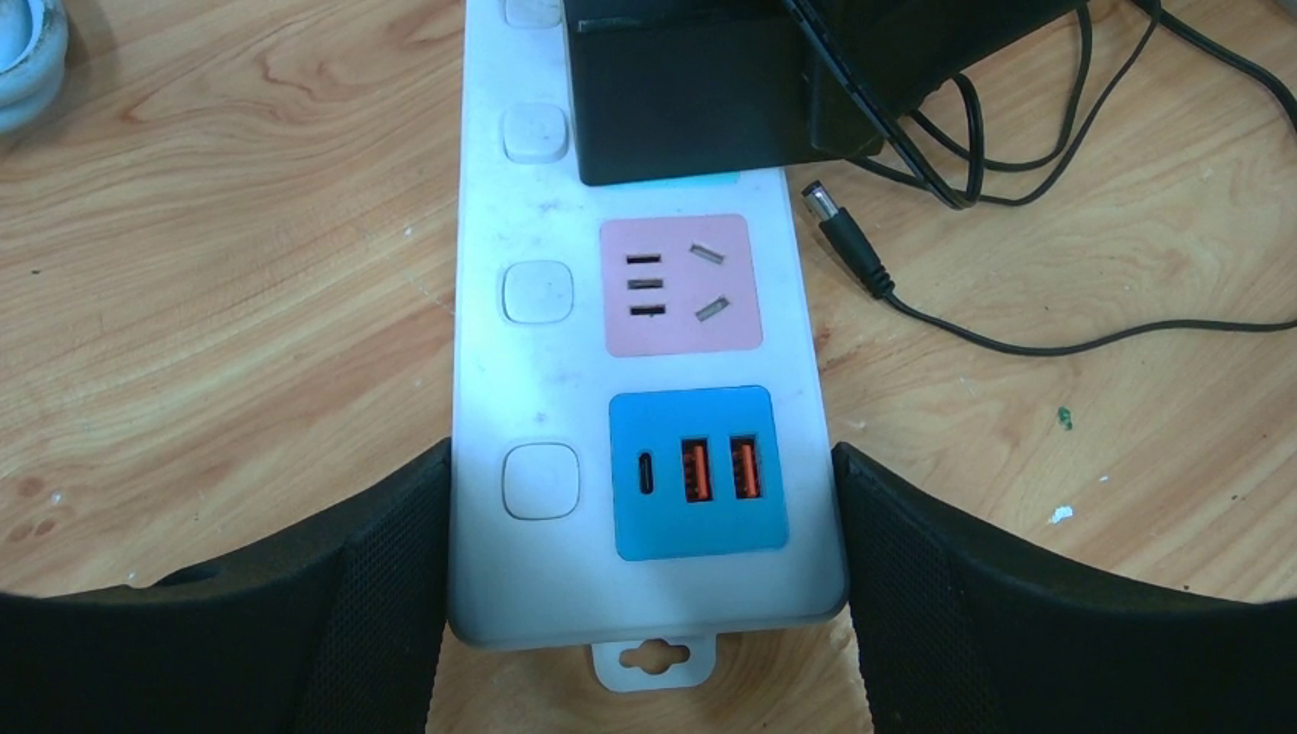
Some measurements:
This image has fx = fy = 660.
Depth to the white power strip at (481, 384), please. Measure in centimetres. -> Looks like 13.7 cm.
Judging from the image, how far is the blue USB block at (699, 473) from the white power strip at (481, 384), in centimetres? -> Approximately 4.9 cm.
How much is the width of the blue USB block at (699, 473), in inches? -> About 1.3 in.
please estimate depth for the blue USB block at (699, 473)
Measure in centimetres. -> 13.3 cm.
